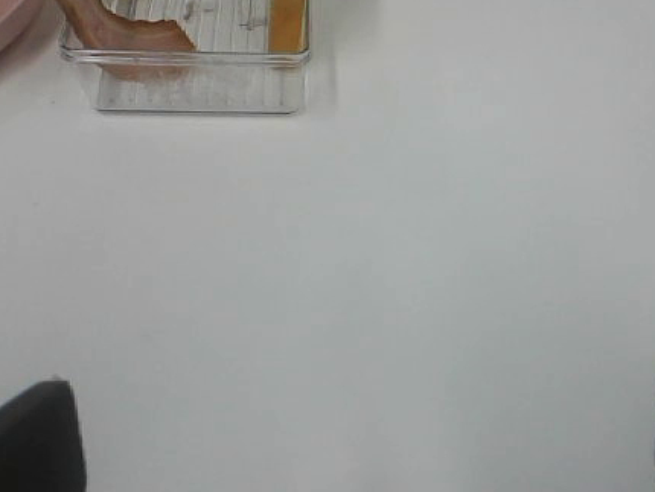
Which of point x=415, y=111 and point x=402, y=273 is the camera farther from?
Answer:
point x=415, y=111
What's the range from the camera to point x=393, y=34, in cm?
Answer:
49.2
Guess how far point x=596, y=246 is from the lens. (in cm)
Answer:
40.4
